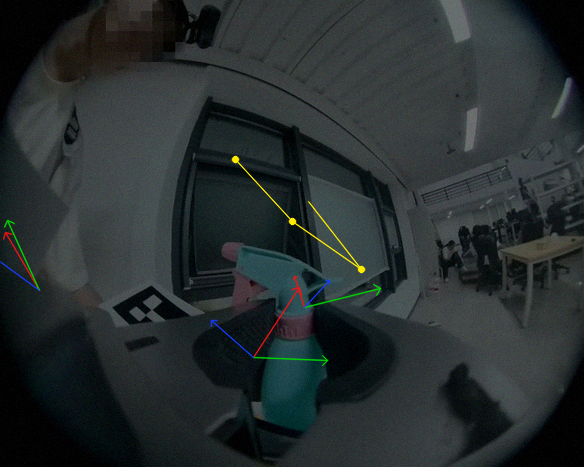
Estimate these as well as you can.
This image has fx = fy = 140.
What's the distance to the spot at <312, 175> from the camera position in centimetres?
Maybe 153.4 cm.
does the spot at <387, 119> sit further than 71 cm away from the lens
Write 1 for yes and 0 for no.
1
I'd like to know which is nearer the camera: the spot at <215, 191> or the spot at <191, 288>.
Pretty sure it's the spot at <191, 288>.
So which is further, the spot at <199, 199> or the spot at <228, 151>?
The spot at <228, 151> is further.
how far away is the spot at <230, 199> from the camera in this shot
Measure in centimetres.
Looks like 98.1 cm.
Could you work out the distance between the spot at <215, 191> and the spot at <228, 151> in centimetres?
I get 45.5 cm.
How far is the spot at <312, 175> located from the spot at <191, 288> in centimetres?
Looks like 154.5 cm.
